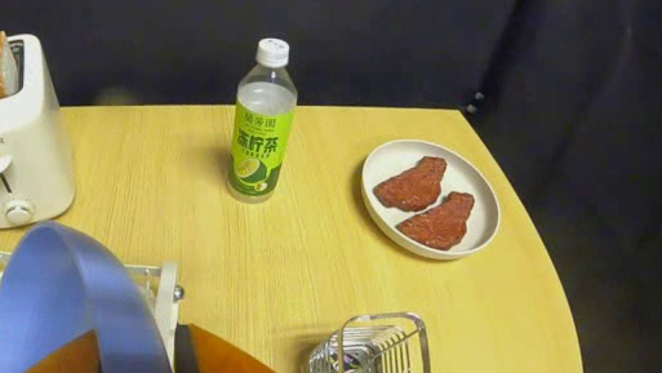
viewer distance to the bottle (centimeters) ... 39.7
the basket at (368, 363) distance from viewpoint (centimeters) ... 36.5
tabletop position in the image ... (222, 247)
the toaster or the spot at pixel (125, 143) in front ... toaster
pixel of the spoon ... Spoon not visible.
